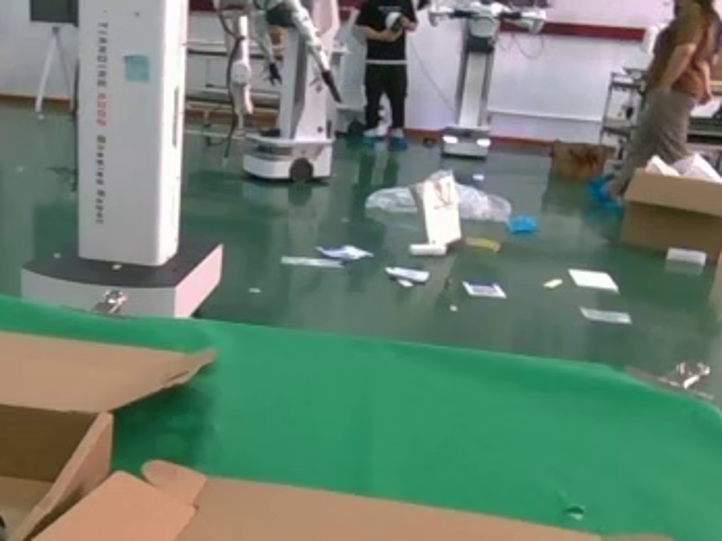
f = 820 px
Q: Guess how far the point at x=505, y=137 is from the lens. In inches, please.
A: 273 in
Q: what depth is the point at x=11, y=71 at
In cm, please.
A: 672 cm
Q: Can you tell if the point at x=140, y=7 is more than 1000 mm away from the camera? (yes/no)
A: yes
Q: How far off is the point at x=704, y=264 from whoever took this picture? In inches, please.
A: 181 in
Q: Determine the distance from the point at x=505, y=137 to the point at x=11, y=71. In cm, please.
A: 417 cm
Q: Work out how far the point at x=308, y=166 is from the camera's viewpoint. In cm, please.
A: 561 cm
